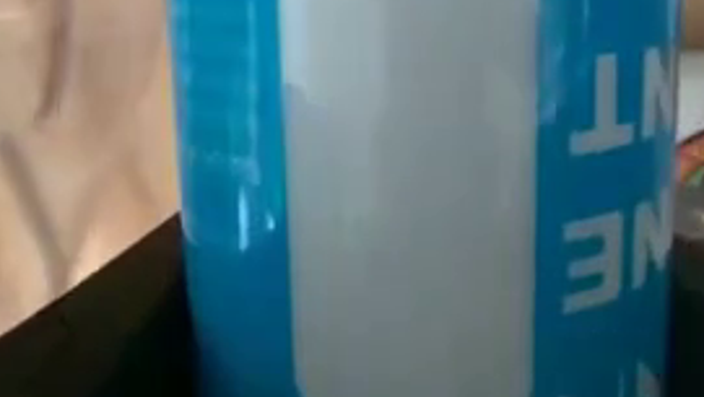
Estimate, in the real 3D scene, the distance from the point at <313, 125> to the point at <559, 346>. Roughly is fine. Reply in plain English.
Best guess: 1 inch.

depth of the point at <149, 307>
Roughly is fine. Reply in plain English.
The depth is 3 inches.

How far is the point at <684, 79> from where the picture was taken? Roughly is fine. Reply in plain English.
About 7 inches.

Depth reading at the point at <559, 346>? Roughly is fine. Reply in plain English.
Depth: 3 inches.

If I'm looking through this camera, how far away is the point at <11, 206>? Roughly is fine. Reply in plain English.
Around 11 inches.

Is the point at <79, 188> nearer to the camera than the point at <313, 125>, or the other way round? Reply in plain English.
The point at <313, 125> is closer.

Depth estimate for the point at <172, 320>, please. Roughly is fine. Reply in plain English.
It's roughly 3 inches from the lens.

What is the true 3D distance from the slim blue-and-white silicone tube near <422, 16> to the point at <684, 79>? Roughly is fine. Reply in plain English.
roughly 6 inches

